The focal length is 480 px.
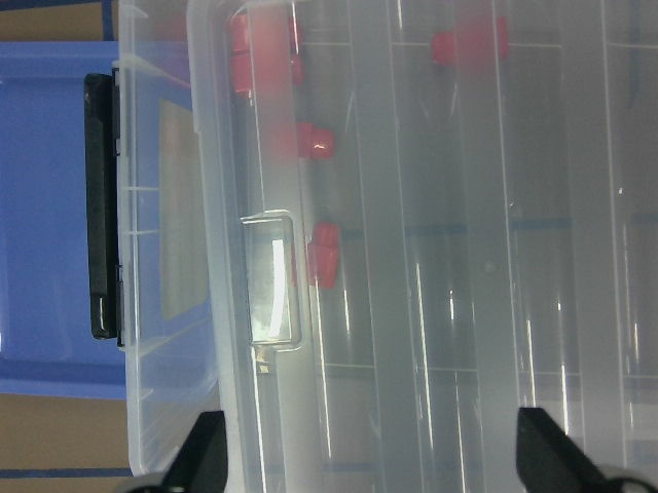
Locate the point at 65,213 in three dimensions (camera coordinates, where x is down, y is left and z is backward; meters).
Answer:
(-0.034, 0.259, -0.464)

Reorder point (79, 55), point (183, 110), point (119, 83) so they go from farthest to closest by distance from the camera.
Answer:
point (79, 55) > point (183, 110) > point (119, 83)

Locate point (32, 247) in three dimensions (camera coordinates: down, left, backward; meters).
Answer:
(-0.001, 0.295, -0.469)

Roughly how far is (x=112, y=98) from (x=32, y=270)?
26.6 centimetres

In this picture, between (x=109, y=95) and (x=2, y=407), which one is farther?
(x=2, y=407)

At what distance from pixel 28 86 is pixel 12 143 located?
0.06 meters

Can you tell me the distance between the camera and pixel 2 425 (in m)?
0.49

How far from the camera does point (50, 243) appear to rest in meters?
0.47

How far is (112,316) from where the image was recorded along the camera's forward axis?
1.049 ft

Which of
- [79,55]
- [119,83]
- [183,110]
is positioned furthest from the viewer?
[79,55]

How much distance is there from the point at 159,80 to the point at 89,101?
0.04 m

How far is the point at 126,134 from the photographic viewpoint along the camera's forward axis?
0.28 meters

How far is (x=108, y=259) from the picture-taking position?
31.1cm

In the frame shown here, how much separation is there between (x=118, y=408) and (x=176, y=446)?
165mm

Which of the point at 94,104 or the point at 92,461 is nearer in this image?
the point at 94,104

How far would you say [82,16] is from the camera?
0.44m

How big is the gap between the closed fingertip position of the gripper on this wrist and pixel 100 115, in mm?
256

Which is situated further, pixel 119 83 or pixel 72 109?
pixel 72 109

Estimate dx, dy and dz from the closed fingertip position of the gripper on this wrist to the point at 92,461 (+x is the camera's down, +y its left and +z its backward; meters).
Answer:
(0.160, 0.257, -0.324)

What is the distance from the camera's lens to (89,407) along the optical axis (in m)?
0.48

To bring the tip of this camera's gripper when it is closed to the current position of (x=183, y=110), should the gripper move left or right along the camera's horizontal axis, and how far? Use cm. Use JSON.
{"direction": "left", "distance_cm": 11.6}

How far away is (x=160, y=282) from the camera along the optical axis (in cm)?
32.1

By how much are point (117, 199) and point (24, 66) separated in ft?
0.85

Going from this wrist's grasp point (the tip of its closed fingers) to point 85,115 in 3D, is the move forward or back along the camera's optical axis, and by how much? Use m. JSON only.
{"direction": "forward", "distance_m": 0.145}

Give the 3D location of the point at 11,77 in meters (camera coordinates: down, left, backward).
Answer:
(-0.163, 0.305, -0.452)

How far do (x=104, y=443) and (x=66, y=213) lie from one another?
0.768ft

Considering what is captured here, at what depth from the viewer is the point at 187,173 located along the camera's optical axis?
13.56 inches
